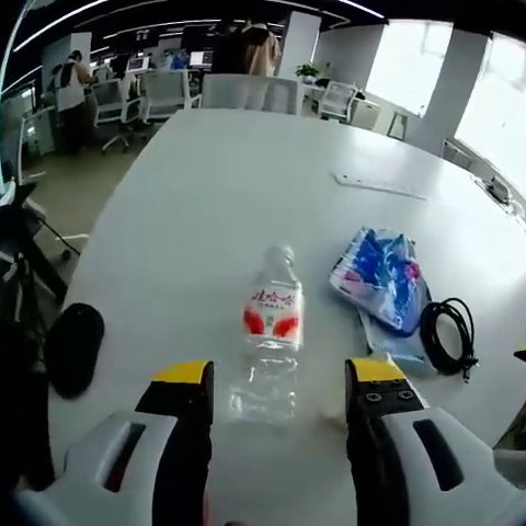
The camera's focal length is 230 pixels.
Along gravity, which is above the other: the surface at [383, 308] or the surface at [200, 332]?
surface at [383, 308]
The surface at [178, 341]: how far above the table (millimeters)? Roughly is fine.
0
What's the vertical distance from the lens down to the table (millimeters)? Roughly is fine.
210
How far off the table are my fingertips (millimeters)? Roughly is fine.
85
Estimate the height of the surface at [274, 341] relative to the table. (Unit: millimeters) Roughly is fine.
51
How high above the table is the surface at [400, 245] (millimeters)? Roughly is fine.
39
